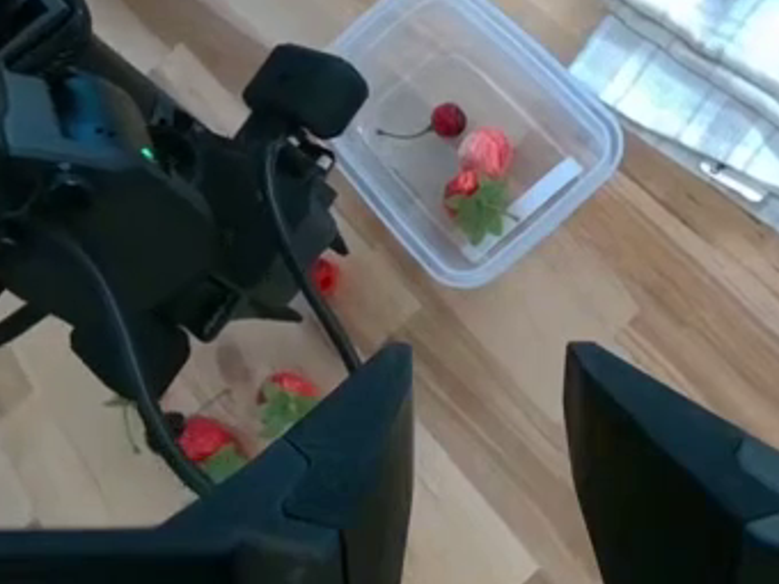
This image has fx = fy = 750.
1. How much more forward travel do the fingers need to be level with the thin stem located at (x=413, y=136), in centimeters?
About 36.0 cm.
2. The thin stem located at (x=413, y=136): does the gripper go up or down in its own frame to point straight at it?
Down.
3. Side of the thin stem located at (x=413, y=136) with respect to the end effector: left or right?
Left.
